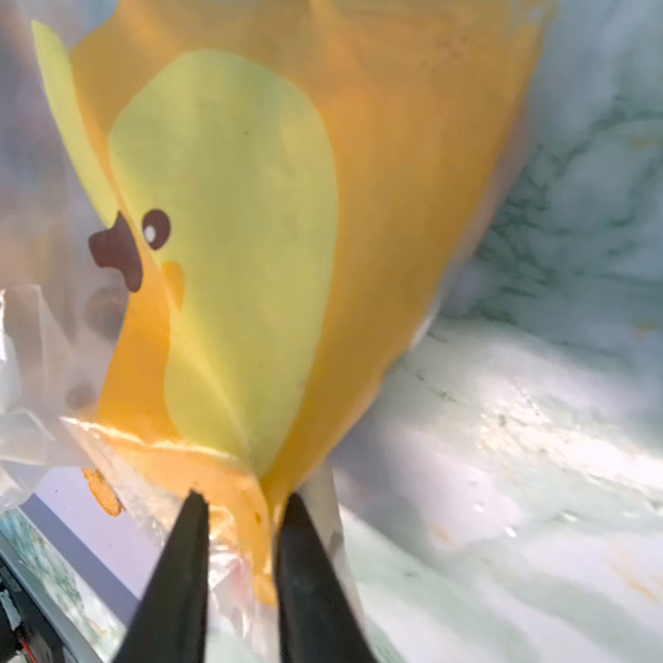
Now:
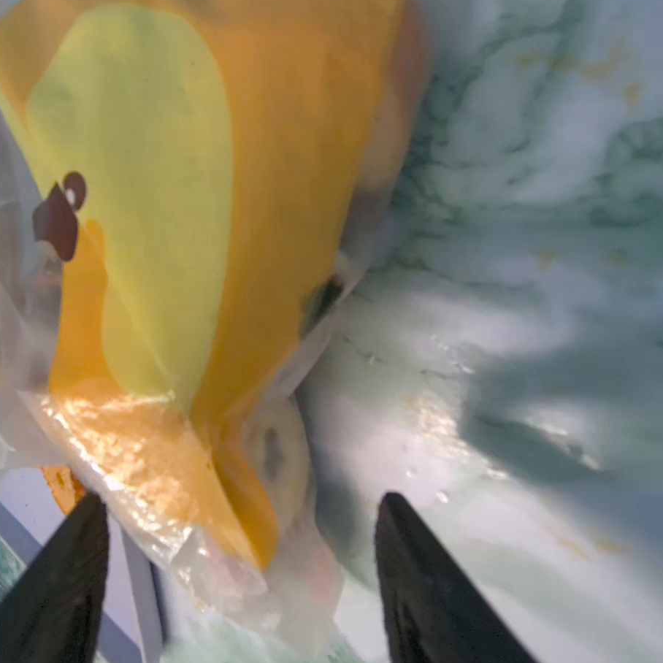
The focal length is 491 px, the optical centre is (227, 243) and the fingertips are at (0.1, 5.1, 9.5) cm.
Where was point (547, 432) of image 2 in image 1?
[627, 486]
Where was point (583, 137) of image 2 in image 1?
out of view
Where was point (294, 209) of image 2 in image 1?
[396, 280]
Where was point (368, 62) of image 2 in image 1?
[483, 146]
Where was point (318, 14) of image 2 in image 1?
[437, 95]
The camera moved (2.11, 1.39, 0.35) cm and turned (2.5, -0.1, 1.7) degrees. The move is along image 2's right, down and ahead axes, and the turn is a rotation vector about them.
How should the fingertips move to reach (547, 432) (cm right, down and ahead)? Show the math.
In image 1: (627, 486)
Lens distortion: small
Without the rotation = (627, 486) rotated by (-2.5, 0.1, -1.7) degrees = (645, 501)
Shift in x = 645 − 547 = 98 px
Pixels from centre = 645 − 227 = 418 px
Depth = (focal length × move right − pixels from centre × move ahead) ÷ shift = (491 × 2.11 − 418 × 0.35) ÷ 98 = (1036.01 − 146.3) ÷ 98 = 889.71 ÷ 98 = 9.1 cm
Right of the camera ≈ 5.9 cm
Down from the camera ≈ 3.3 cm
From the fingertips = (right, down, depth) − fingertips = (5.9, 3.3, 9.1) − (0.1, 5.1, 9.5) = (5.8, -1.8, -0.4) cm
Between the fingers? no
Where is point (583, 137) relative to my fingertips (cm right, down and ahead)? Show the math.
In image 1: out of view, so can't triangulate
Depth by eye ≈ 7.9 cm
Right of the camera = (x − centre x) × depth ÷ focal length = (583 − 227) × 7.9 ÷ 491 = 5.7 cm
Down from the camera = (y − centre y) × depth ÷ focal length = (137 − 243) × 7.9 ÷ 491 = -1.7 cm
From the fingertips = (right, down, depth) − fingertips = (5.7, -1.7, 7.9) − (0.1, 5.1, 9.5) = (5.6, -6.8, -1.6) cm
Between the fingers? no
